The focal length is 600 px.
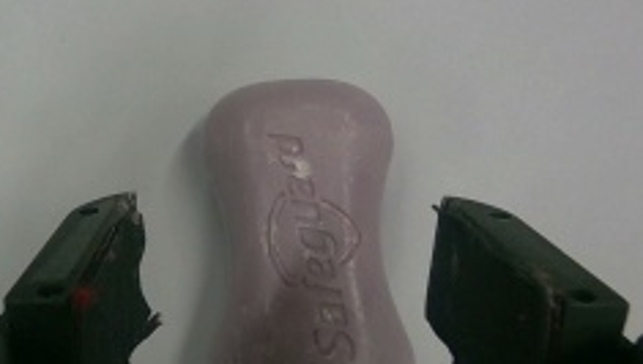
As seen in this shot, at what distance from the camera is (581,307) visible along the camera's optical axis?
0.07 m

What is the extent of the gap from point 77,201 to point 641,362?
149mm

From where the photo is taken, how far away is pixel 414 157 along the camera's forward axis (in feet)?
0.61

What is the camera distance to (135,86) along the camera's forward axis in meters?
0.18

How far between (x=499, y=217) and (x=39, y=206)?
0.435 ft

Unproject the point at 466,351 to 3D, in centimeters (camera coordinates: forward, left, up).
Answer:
(9.5, -2.2, -2.7)

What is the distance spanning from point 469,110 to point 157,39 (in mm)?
100

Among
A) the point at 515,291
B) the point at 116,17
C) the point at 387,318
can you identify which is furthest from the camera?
the point at 116,17

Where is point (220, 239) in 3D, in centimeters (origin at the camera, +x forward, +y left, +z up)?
(17.3, 3.0, -1.7)

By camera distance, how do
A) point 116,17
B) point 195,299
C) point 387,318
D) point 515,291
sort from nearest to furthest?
point 515,291 < point 387,318 < point 195,299 < point 116,17

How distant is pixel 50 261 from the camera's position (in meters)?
0.08

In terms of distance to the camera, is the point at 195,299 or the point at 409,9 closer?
the point at 195,299

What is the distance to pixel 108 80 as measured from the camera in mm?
184

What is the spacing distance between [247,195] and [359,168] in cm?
2.9

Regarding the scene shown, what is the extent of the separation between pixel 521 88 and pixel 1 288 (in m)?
0.17

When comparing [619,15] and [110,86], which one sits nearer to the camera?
[110,86]

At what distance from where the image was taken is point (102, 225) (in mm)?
88

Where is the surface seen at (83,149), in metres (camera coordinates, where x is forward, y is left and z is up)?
(0.176, 0.074, 0.010)

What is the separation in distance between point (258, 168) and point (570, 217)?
0.10 metres

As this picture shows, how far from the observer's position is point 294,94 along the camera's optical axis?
15.7cm

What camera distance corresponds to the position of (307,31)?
0.19m

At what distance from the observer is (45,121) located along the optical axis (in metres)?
0.18

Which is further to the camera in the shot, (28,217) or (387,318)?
(28,217)
